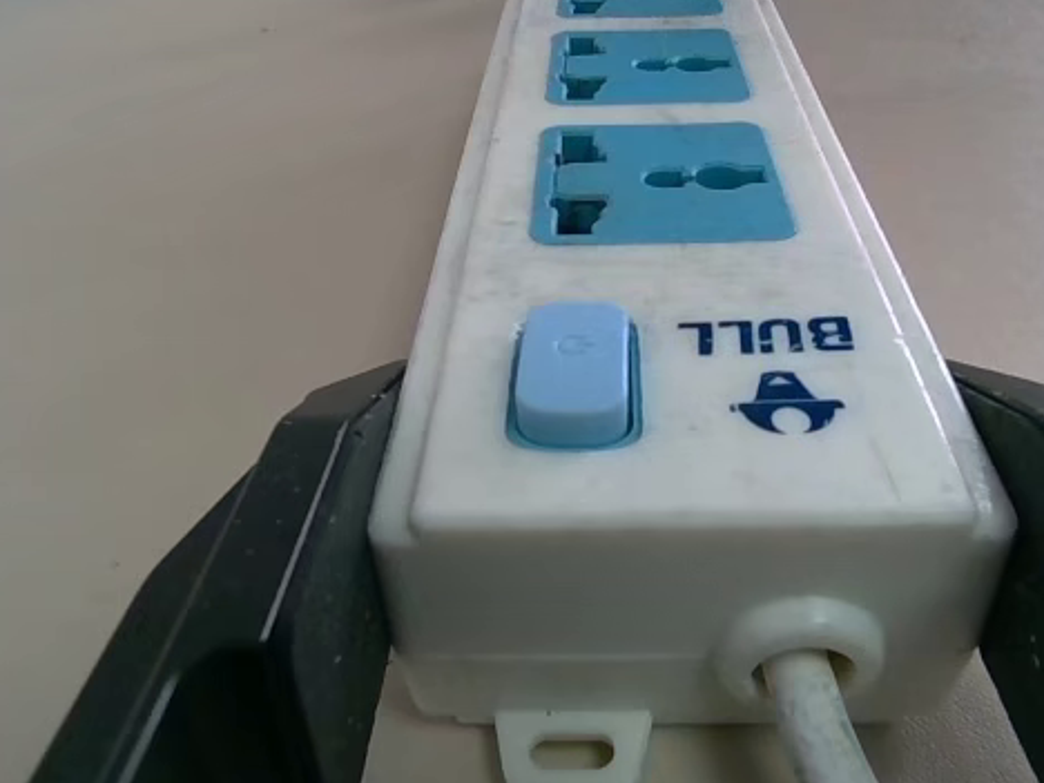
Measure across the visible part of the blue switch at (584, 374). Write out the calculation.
Real size ≈ 1.1 cm
Edges: (516, 374), (632, 374)
Size in pixels = 632 - 516 = 116 px
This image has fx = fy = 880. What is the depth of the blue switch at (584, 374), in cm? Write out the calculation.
Depth = focal length · real size / size in pixels = 880 · 1.1 / 116 = 8.3 cm
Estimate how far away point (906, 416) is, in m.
0.08
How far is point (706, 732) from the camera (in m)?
0.09
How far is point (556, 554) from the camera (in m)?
0.07
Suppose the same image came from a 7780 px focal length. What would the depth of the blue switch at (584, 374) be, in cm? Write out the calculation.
Depth = focal length · real size / size in pixels = 7780 · 1.1 / 116 = 73.8 cm
